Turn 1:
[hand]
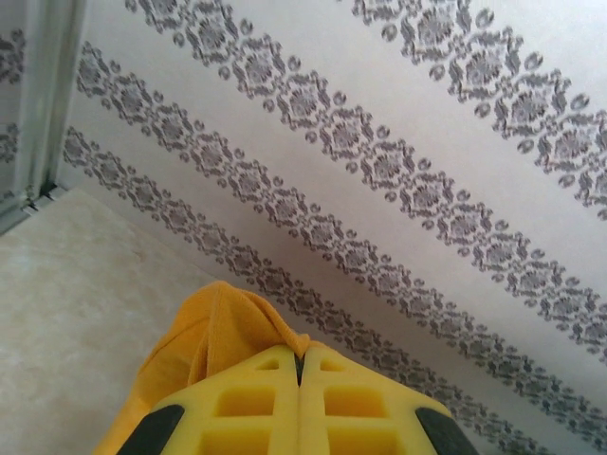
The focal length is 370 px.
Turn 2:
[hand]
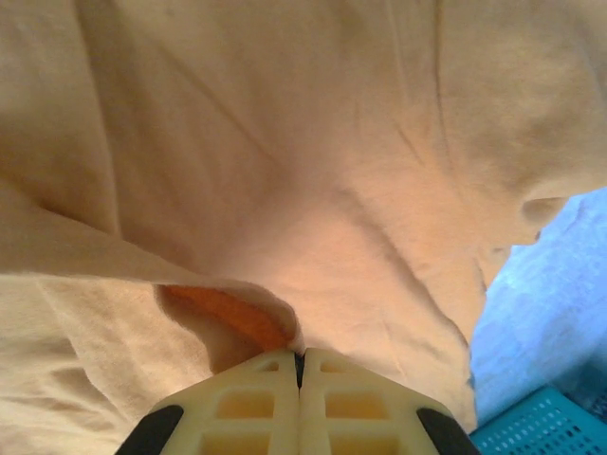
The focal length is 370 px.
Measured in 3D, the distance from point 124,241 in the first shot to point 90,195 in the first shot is 0.095 metres.
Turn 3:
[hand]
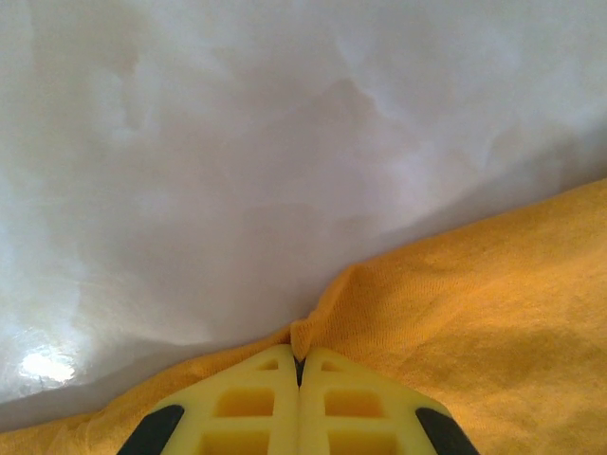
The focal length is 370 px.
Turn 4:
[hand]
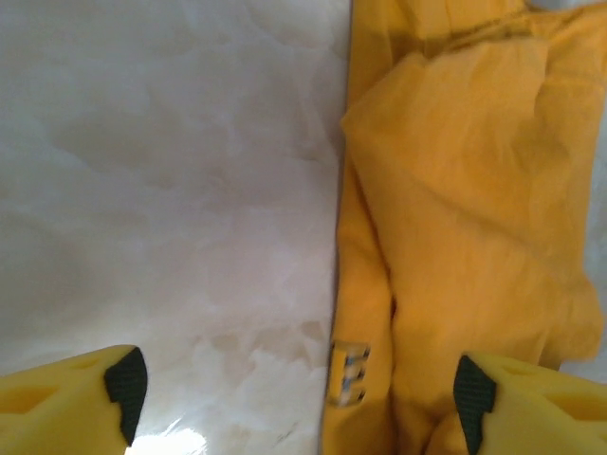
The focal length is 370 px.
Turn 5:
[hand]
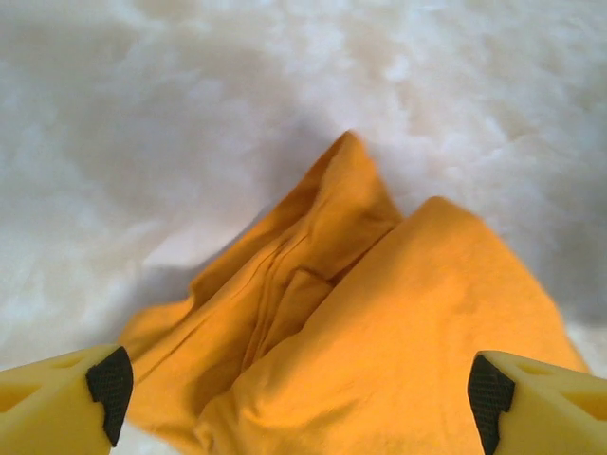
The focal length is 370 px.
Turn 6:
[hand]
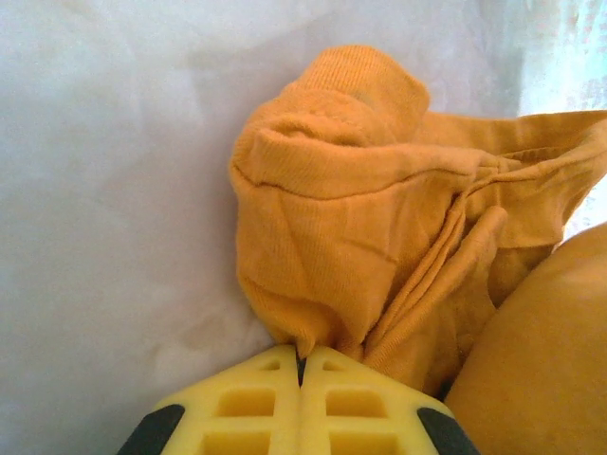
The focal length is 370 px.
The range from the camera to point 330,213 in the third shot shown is 0.085 metres.
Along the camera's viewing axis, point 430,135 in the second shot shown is 0.138 metres out.
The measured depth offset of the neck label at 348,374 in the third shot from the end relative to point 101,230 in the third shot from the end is 0.038 metres.
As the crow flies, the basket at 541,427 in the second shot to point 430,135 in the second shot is 0.540 metres.
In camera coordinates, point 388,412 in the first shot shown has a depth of 0.064 metres.
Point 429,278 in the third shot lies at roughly 0.089 metres from the camera.
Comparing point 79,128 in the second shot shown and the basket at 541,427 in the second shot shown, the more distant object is the basket at 541,427 in the second shot shown.
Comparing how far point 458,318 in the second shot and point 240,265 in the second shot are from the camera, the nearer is point 240,265 in the second shot.
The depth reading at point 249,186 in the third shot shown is 0.081 metres.
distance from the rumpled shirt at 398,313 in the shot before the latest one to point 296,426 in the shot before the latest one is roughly 0.066 metres
